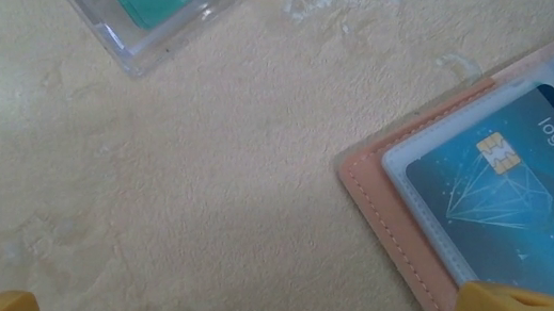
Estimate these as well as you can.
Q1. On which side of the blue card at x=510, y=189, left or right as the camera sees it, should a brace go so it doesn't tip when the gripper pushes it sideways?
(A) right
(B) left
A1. (A)

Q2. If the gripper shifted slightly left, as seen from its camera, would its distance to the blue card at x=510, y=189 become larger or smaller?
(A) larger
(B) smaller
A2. (A)

